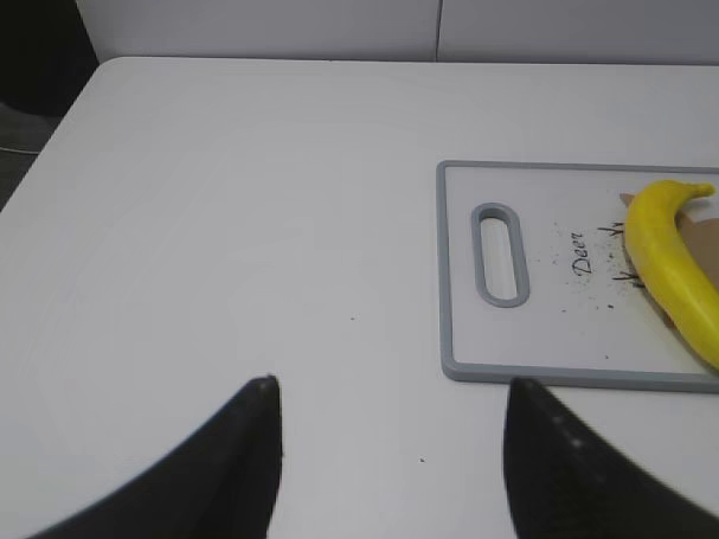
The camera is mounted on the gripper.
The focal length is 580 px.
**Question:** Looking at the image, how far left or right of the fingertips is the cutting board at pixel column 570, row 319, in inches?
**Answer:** Right by 5.2 in

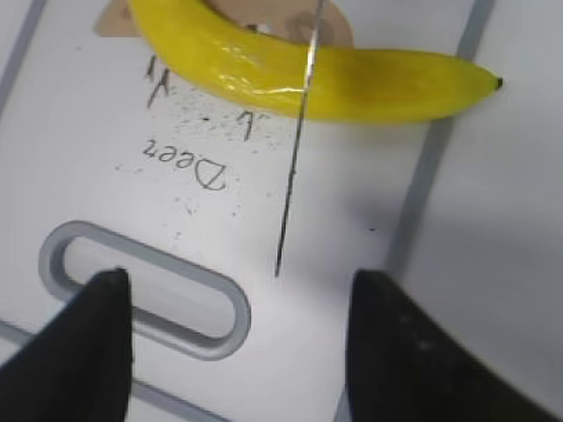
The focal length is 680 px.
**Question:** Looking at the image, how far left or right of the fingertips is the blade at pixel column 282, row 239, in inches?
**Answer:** Right by 0.9 in

